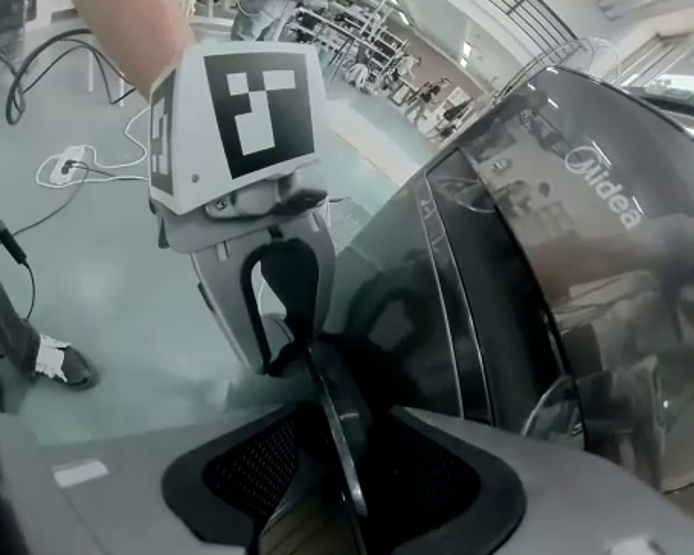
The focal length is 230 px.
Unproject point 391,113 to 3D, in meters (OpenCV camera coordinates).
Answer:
(0.723, -2.700, 3.366)

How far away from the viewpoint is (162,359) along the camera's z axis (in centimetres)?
29.8

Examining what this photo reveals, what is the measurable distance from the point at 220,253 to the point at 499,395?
0.142 metres

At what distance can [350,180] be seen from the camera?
5.094ft

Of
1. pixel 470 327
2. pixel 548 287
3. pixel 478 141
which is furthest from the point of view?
pixel 478 141

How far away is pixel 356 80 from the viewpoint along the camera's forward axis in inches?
126.86

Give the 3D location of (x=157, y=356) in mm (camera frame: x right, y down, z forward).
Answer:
(-303, 122, 296)

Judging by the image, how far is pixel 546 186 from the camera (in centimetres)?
7.5

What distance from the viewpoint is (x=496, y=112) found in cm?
10.9

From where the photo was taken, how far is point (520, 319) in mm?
72

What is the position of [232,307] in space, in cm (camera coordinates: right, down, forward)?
(-6.7, 1.7, 12.6)

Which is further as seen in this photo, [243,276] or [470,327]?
[243,276]

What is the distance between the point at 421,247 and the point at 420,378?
7.4 centimetres

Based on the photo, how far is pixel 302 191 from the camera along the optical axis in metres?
0.112

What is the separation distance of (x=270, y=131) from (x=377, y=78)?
204.88 inches

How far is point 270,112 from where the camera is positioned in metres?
0.086

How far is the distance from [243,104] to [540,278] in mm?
131

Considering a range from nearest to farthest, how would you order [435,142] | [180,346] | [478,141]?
[478,141] → [180,346] → [435,142]

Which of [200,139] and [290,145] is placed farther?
[290,145]

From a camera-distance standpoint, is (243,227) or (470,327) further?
(243,227)

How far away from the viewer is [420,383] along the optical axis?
0.101 meters

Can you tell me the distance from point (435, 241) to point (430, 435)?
0.319ft

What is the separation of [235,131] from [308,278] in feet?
0.363
